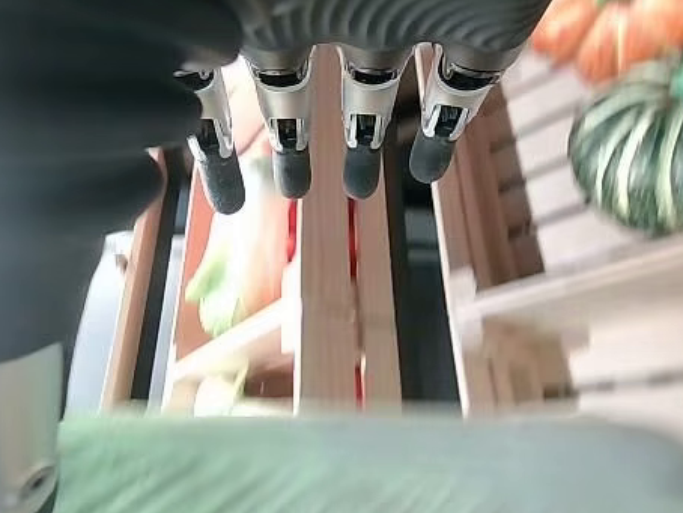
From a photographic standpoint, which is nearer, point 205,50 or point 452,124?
point 205,50

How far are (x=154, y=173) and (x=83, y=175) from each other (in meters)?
0.01

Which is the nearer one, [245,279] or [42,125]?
[42,125]

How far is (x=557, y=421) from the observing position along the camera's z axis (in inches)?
6.19

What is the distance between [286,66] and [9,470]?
103 millimetres

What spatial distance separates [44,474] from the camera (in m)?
0.08

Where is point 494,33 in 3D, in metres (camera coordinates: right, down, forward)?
(0.027, -0.039, 0.091)

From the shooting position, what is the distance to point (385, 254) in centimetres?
56.6

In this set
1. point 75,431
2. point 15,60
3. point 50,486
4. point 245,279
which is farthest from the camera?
point 245,279

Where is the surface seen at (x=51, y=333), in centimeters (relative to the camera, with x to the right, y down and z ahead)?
(-4.1, 1.1, 6.6)

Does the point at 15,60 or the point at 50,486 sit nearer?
the point at 15,60

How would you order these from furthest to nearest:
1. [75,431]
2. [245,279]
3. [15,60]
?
[245,279], [75,431], [15,60]

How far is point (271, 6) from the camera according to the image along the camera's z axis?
6.4cm

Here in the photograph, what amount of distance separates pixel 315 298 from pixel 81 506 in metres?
0.35

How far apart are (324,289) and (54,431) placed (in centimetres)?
40.6

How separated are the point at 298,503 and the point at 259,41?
0.11m

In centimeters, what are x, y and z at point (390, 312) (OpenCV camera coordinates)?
(5.4, 6.2, 52.4)

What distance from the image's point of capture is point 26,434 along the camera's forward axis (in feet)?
0.23

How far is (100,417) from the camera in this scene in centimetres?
13.7

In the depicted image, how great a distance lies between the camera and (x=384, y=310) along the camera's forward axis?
0.52 meters

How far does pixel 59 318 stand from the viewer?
66 millimetres

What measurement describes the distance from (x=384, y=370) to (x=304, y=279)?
125 mm

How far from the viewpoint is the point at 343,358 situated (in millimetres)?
456
